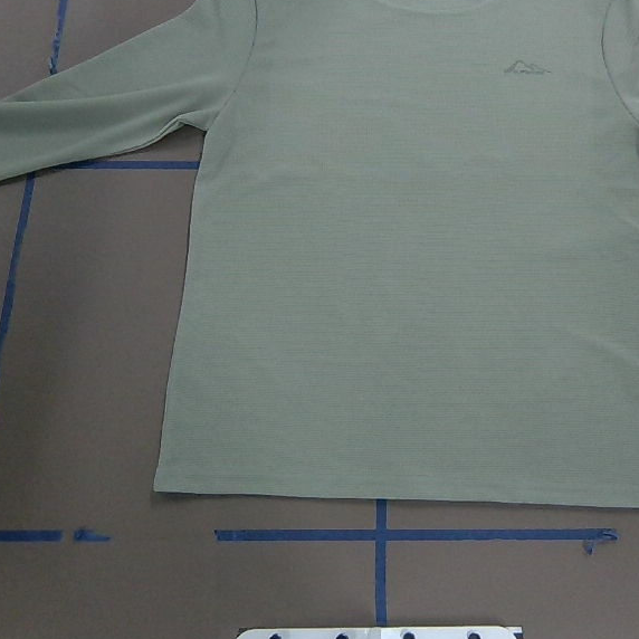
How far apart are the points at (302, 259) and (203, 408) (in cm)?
18.7
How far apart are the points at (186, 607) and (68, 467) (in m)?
0.180
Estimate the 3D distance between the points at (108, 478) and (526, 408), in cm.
42.3
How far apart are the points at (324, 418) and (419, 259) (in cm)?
19.9
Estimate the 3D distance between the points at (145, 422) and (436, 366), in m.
0.301
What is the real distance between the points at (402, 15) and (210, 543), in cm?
64.2
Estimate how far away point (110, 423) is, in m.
0.792
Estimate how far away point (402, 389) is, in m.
0.805
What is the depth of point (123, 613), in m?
0.732
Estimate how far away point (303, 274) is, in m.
0.851
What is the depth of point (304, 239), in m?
0.862
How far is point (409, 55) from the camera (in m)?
0.948
